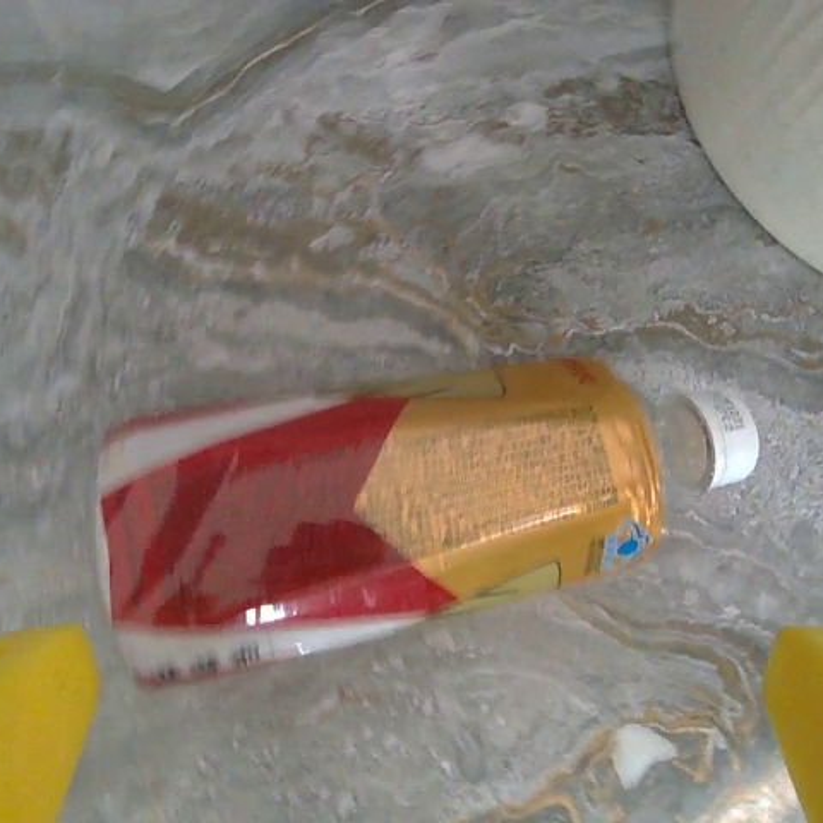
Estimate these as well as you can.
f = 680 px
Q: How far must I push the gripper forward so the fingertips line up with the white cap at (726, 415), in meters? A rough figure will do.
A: Approx. 0.11 meters
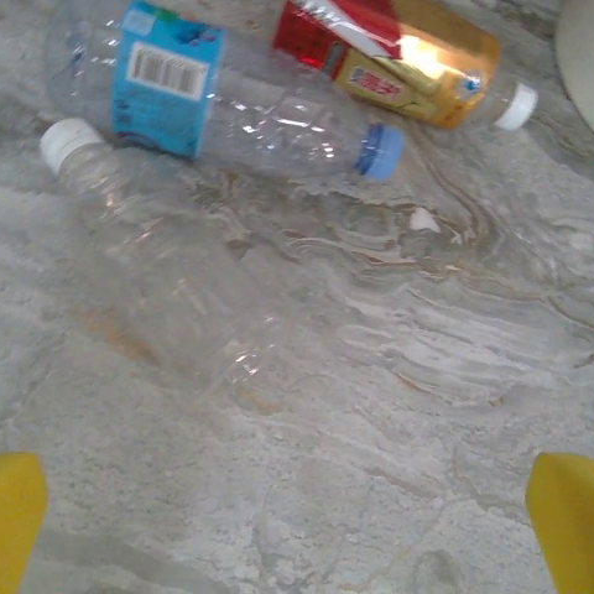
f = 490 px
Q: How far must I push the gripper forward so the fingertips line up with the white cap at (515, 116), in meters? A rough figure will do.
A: Approx. 0.28 meters
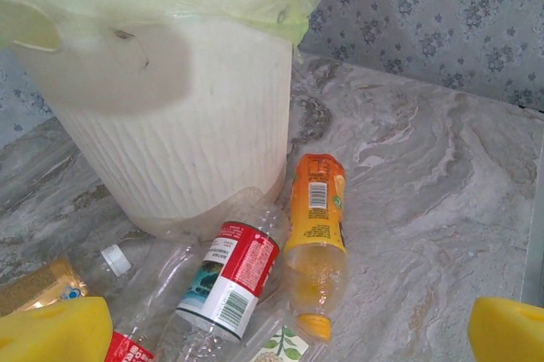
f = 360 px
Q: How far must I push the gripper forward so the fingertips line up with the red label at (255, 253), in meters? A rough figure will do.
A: Approx. 0.20 meters
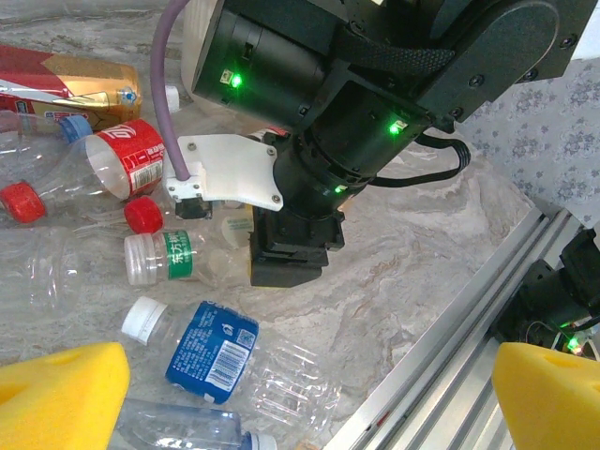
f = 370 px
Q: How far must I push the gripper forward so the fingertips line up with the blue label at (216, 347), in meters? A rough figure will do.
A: Approx. 0.12 meters
